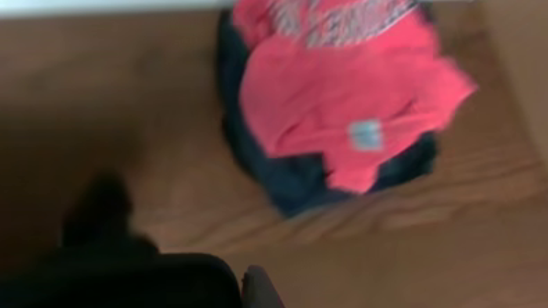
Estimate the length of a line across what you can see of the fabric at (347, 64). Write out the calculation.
Physical size ≈ 23.9 cm
Edges: (249, 125), (423, 19)
Size in the image = √((423 - 249)² + (125 - 19)²) = 204 px
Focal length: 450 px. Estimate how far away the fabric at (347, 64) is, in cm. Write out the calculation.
Distance from the camera = focal length × physical size / size in the image = 450 × 23.9 / 204 = 52.7 cm
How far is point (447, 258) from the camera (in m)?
0.562
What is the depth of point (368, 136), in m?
0.491
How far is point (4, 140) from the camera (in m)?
0.543
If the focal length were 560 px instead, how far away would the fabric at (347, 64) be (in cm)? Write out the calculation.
Distance from the camera = focal length × physical size / size in the image = 560 × 23.9 / 204 = 65.6 cm
